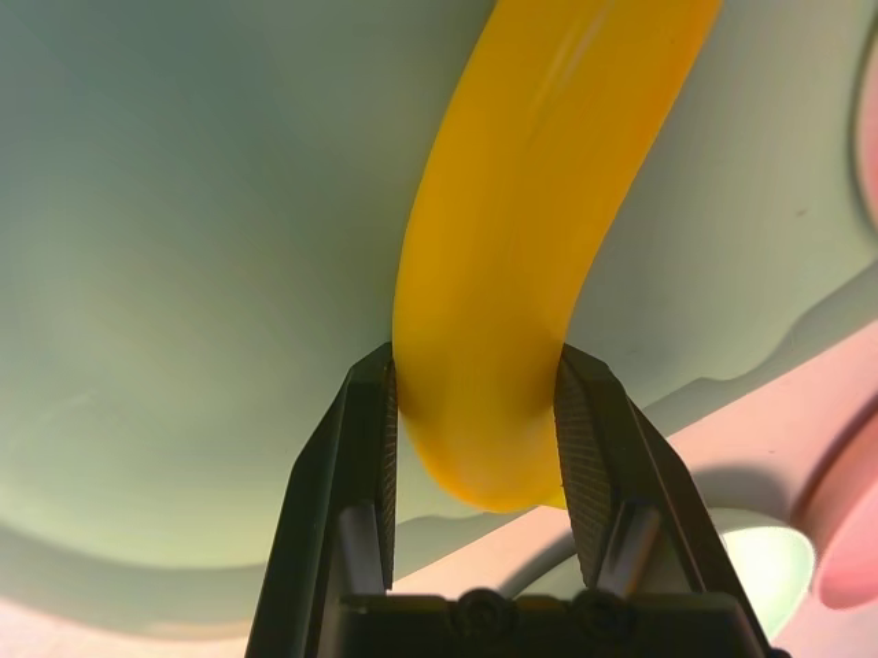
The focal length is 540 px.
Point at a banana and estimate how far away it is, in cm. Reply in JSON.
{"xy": [568, 88], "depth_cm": 9.2}
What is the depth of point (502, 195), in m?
0.102
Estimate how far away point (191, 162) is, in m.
0.096
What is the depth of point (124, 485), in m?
0.127
